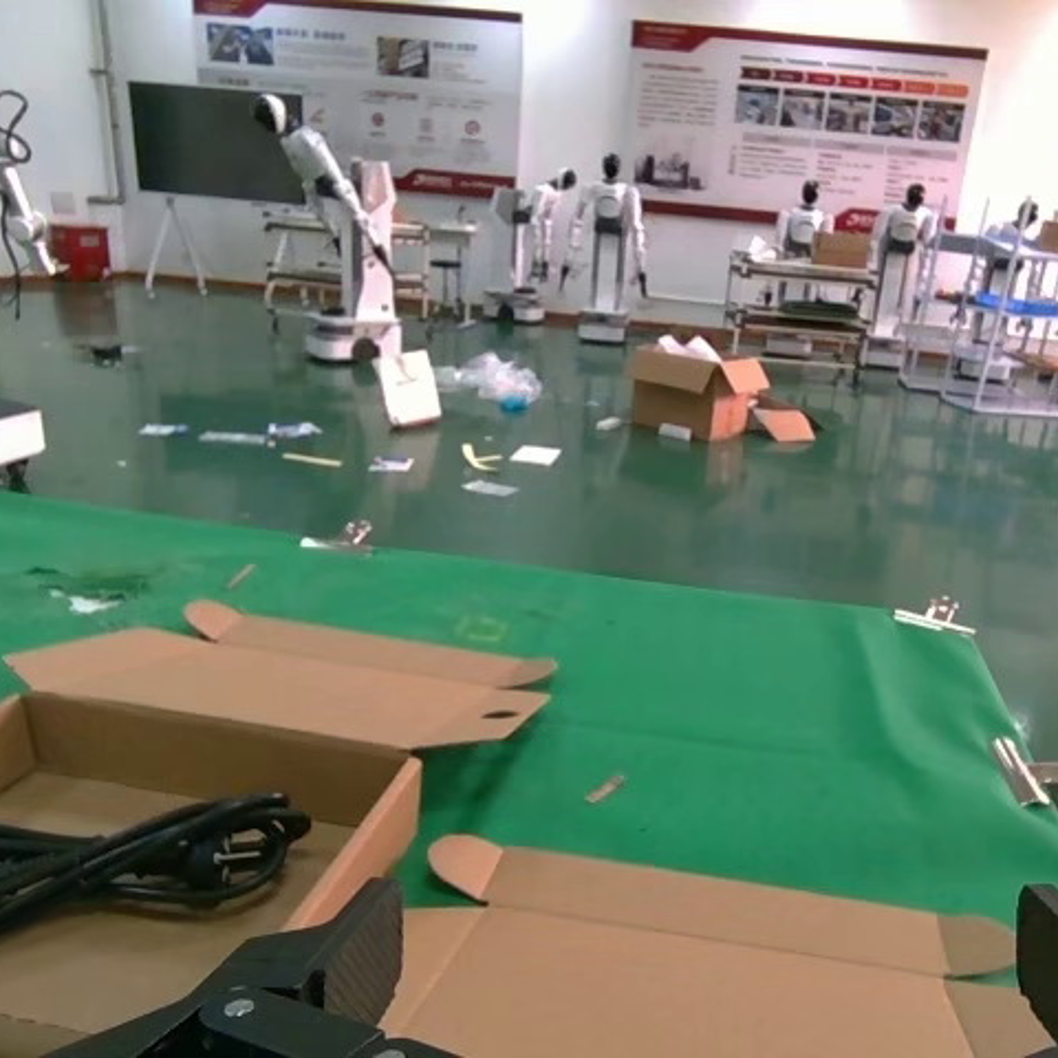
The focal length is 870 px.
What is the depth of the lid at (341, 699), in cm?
57.1
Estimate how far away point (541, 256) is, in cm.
703.6
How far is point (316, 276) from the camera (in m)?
6.569
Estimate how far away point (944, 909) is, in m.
0.467
